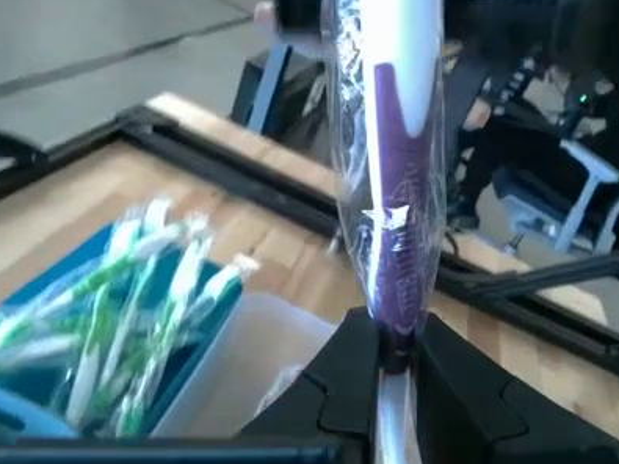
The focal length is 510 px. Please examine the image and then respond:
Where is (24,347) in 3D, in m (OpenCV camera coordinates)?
(-0.176, 0.072, 0.322)

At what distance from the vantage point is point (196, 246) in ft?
1.445

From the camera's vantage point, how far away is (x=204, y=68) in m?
3.512

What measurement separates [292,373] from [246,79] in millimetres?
1971

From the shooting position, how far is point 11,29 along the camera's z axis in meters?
2.984

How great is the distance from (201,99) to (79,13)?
1.192 metres

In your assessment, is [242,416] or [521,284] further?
[521,284]

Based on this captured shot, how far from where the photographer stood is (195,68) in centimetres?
347.9

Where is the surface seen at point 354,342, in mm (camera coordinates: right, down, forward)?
(8, 19, 87)

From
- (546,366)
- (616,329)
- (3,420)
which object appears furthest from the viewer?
(616,329)

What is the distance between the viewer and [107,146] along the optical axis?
66.2 cm

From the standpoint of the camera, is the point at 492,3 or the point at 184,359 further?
the point at 184,359

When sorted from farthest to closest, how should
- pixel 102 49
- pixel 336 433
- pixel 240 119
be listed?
pixel 102 49 → pixel 240 119 → pixel 336 433

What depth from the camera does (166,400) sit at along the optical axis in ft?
1.073

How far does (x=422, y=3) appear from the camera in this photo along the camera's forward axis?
0.238 ft

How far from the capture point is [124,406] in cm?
33.6

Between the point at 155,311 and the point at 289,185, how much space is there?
34.1 cm

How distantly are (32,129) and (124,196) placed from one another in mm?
1945

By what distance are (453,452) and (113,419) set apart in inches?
12.28

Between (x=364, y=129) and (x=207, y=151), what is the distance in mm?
652

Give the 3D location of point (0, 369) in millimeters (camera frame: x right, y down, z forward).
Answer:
(-182, 82, 308)

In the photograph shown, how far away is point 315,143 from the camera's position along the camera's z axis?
2763 millimetres

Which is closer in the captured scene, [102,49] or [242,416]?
[242,416]
